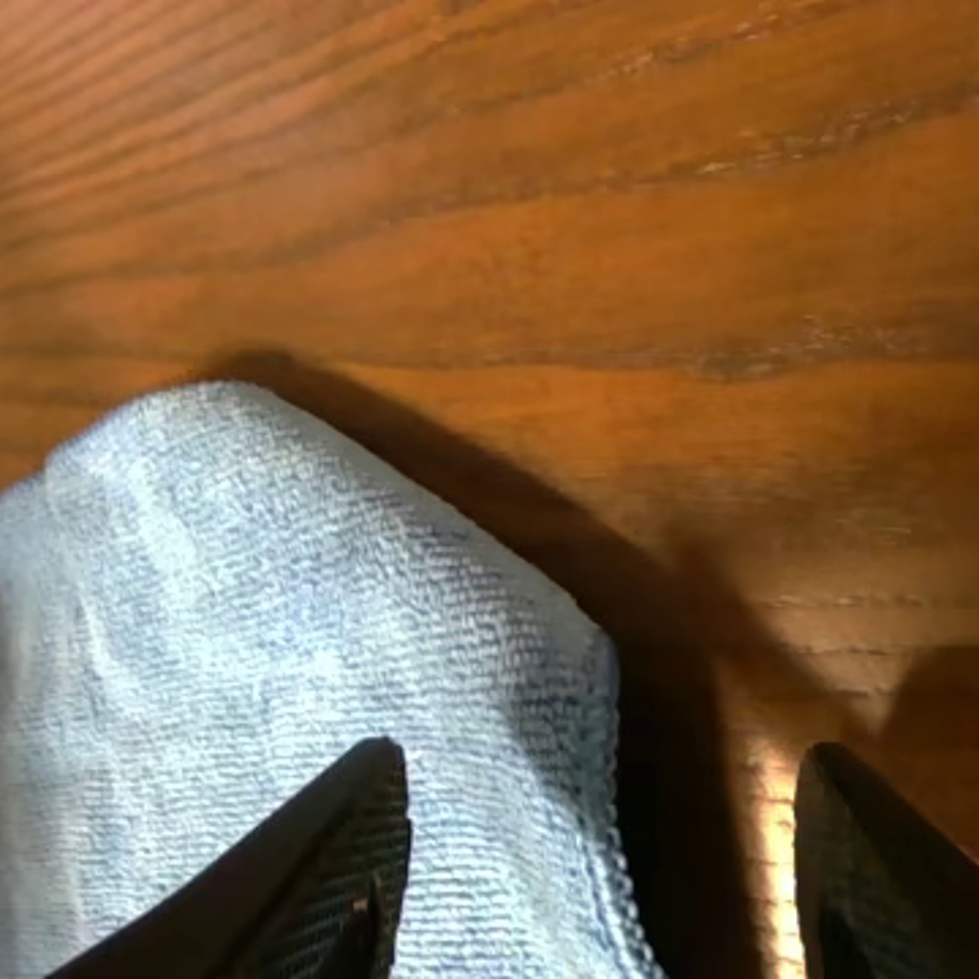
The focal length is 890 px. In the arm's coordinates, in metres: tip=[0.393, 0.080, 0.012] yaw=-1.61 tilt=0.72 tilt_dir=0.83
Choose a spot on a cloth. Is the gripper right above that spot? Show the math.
Cloth: pixel (47, 708)
Going straight down, the gripper lands at: (701, 755)
Gap right in the image ≈ -0.162 m
Gap up in the image ≈ -0.015 m, ignoring height (the point only appears above the landing spot because of the viewpoint)
Image right, in the arm's axes = (cos(yaw), sin(yaw)) = (cos(-1.61), sin(-1.61)) = (-0.039, -0.999)
Image up, in the arm's axes = (-sin(yaw), cos(yaw)) = (0.999, -0.039)
Move = gap right × image right + gap up × image up = -0.162 × (-0.039, -0.999) + (-0.015) × (0.999, -0.039) = (-0.009, 0.162) m
Target = tip + move = (0.393, 0.080) + (-0.009, 0.162) = (0.384, 0.242) m
Length of the move = √((-0.009)² + 0.162²) = 0.162 m
Lined up (within 0.02 m)? 0.162 ≥ 0.02, so no
